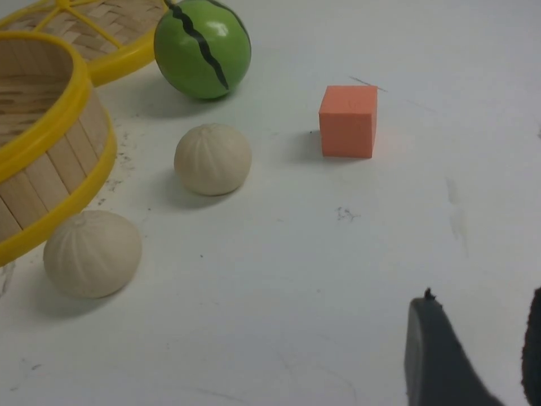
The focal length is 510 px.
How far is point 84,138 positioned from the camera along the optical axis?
335 millimetres

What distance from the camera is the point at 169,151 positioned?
0.379 meters

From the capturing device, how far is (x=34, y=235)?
0.323 m

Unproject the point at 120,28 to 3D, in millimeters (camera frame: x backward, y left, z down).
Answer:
(-487, 140, -163)

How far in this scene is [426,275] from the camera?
0.264 m

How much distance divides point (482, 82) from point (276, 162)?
168mm

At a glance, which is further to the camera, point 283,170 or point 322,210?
point 283,170

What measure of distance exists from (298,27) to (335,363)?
0.351 metres

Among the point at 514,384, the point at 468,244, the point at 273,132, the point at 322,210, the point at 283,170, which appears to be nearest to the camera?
the point at 514,384

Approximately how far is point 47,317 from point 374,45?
333mm

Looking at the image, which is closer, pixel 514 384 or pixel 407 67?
pixel 514 384

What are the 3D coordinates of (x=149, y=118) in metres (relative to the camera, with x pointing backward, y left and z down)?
(-0.415, 0.097, -0.068)

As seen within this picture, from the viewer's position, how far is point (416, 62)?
41.6 cm

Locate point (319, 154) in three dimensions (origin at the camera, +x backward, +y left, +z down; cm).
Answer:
(-35.1, -3.3, -3.3)

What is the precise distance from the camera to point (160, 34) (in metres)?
0.366

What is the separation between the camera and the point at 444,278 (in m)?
0.261

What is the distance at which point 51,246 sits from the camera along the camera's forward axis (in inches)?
10.72

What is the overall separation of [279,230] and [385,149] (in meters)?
0.097

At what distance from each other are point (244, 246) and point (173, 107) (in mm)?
171

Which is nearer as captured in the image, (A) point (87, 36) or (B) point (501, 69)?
(B) point (501, 69)

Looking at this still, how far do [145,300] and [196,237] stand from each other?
0.165 feet

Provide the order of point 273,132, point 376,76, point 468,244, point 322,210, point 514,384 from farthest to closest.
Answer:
point 376,76
point 273,132
point 322,210
point 468,244
point 514,384

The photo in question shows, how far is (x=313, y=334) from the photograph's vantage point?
9.84 inches
